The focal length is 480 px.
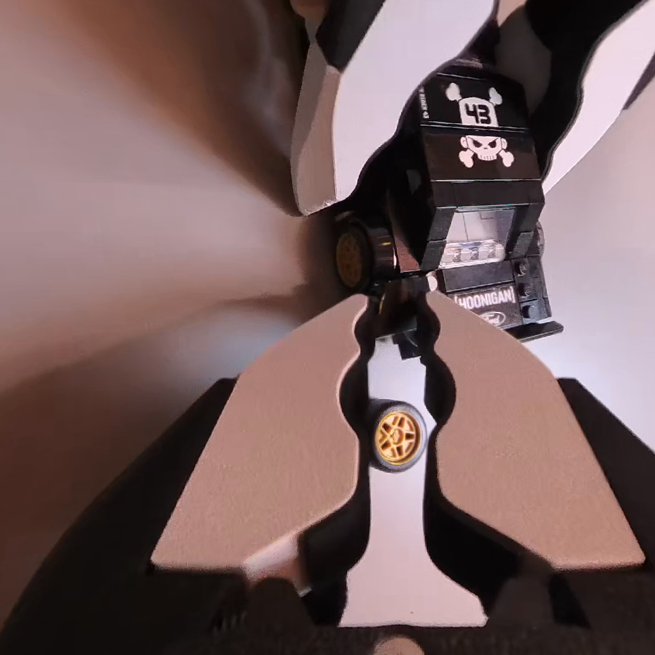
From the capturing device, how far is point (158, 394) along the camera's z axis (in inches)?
5.81

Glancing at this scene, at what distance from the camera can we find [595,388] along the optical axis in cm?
21.3

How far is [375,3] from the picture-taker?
0.340 feet

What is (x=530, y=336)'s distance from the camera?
0.17 metres

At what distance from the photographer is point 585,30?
0.420ft

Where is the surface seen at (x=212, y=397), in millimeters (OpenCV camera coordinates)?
(-21, 14, 95)

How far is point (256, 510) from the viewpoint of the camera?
0.237 ft

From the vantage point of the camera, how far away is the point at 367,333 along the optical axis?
0.401 ft

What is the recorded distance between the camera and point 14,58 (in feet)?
0.47

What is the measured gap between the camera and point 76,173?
0.15 metres

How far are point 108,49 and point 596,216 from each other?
0.693 ft

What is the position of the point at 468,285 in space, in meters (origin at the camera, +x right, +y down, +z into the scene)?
(0.049, -0.014, 0.158)

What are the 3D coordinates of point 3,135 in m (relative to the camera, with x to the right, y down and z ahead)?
(-0.082, -0.050, 0.141)

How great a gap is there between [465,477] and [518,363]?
0.108ft
